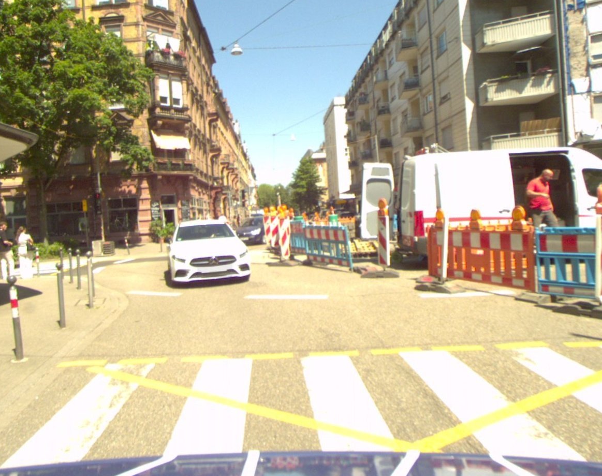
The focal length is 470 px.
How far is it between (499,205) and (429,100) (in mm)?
22911

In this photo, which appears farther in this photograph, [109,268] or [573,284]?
[109,268]

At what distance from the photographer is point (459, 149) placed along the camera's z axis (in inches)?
1047

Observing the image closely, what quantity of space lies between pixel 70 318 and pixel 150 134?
2304 centimetres

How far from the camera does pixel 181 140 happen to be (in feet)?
98.2

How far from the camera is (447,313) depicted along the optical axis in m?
7.58

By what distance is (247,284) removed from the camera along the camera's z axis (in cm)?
1068

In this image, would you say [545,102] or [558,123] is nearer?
[558,123]

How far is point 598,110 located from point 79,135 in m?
25.3

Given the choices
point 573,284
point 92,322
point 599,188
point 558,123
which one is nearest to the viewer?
point 92,322

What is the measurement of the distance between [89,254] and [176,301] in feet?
59.0

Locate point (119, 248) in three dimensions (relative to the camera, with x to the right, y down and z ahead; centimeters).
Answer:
(-1086, 61, 2696)

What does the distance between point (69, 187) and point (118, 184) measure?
3.23 m

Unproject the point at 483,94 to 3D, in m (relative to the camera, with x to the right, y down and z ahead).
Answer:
(9.06, -7.29, 24.56)

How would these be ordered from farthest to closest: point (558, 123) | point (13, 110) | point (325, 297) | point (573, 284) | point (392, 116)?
point (392, 116), point (558, 123), point (13, 110), point (573, 284), point (325, 297)

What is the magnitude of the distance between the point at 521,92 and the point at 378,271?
16.1 m

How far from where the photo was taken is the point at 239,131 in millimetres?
75621

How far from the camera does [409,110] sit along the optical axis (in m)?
35.4

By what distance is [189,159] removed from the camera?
30.8 m

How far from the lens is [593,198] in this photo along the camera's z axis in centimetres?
1029

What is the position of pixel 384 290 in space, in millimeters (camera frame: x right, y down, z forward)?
(1544, 1008, 9411)

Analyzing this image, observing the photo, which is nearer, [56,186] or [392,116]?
[56,186]

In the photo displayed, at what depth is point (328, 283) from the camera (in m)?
10.2
